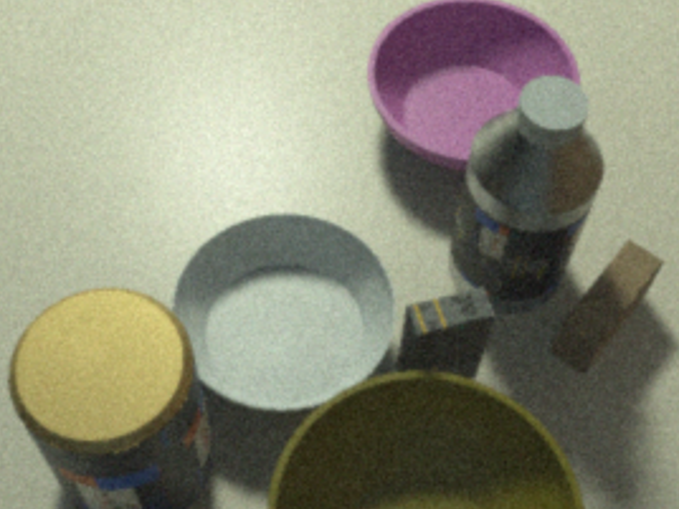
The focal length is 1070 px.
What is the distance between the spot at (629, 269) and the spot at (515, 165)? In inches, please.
4.0
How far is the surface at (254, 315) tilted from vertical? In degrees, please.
90
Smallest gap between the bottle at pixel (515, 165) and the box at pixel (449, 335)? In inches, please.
1.1
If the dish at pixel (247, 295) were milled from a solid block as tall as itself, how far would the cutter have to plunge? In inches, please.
1.1
